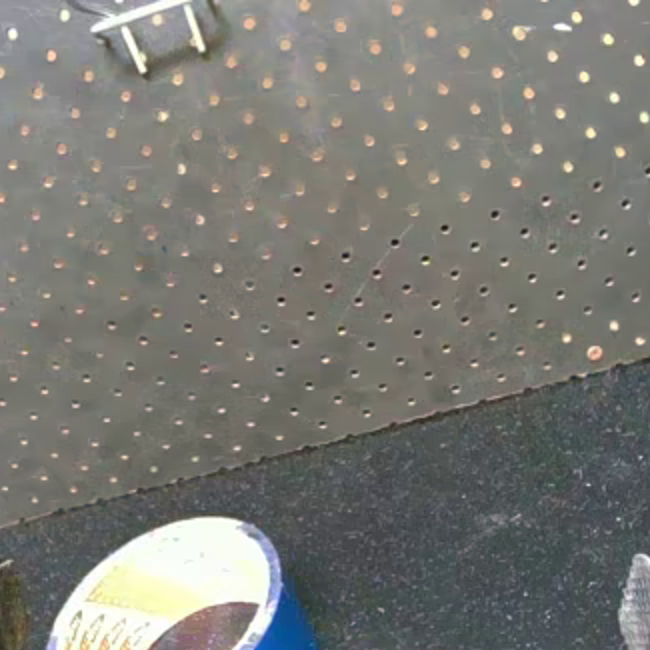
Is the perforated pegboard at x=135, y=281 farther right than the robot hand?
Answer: No.
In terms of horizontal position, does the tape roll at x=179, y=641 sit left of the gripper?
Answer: Yes.
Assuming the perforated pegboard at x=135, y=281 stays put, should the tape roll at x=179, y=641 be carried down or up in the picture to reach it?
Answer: Up.
